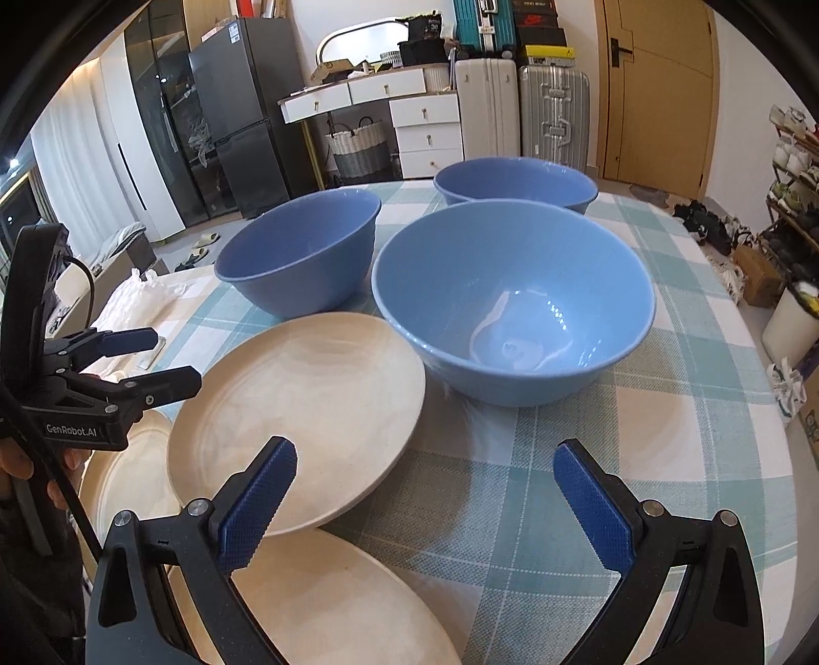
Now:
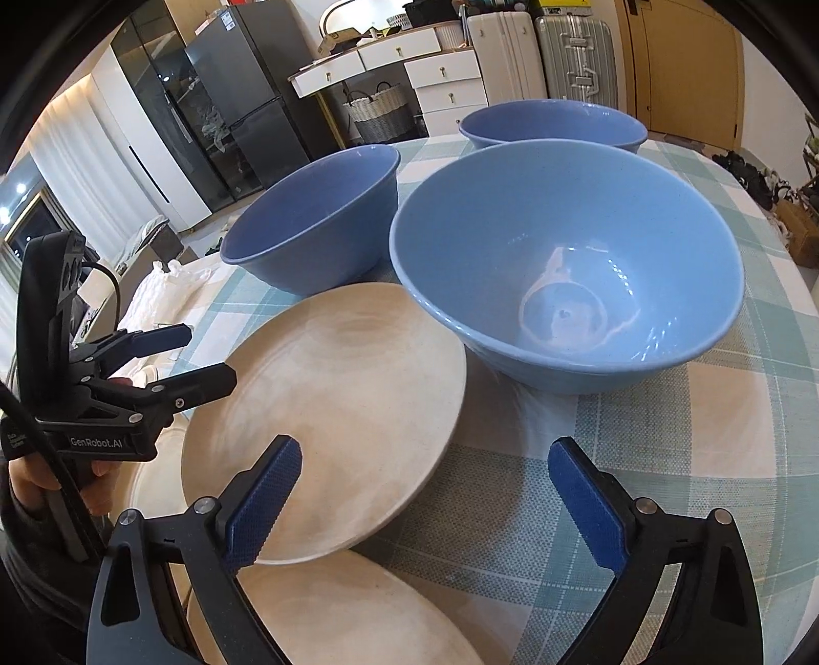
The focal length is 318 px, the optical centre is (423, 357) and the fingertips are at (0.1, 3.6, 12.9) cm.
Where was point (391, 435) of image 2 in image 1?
[357, 439]
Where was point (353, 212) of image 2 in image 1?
[337, 250]
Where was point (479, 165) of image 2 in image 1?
[450, 218]
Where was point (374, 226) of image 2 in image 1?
[353, 264]
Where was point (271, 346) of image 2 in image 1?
[252, 361]
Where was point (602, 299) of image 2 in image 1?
[540, 334]
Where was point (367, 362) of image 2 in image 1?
[339, 379]
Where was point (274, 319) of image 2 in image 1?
[255, 337]
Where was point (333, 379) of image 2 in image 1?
[309, 392]
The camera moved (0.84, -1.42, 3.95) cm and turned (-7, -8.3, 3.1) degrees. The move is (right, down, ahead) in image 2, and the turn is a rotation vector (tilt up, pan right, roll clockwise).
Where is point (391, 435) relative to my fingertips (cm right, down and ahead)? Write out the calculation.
In image 1: (357, 439)
Lens distortion: small
Corrected for the turn = (357, 439) rotated by (7, 8.3, -3.1) degrees = (408, 400)
Shift in y = 400 - 435 = -35 px
Pixels from centre = 400 - 357 = 43 px
Depth = (focal length × move down - pixels from centre × move ahead) / shift = (318 × (-1.42) - 43 × 3.95) / (-35) = (-451.56 - 169.85) / (-35) = -621.41 / (-35) = 17.8 cm
Right of the camera = (x - centre x) × depth / focal length = (391 - 423) × 17.8 / 318 = -1.8 cm
Down from the camera = (y - centre y) × depth / focal length = (435 - 357) × 17.8 / 318 = 4.4 cm
Offset = (right, down, depth) - fingertips = (-1.8, 4.4, 17.8) - (0.1, 3.6, 12.9) = (-1.9, 0.8, 4.9) cm
Is that point where the fingertips would close? no
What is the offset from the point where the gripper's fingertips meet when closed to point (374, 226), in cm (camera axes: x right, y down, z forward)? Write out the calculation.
In image 1: (353, 264)
Lens distortion: too large to triangulate
Depth by eye ≈ 22.1 cm
Right of the camera ≈ -3.6 cm
Down from the camera ≈ -9.7 cm
Offset = (right, down, depth) - fingertips = (-3.6, -9.7, 22.1) - (0.1, 3.6, 12.9) = (-3.7, -13.3, 9.2) cm
Is that point where the fingertips would close? no
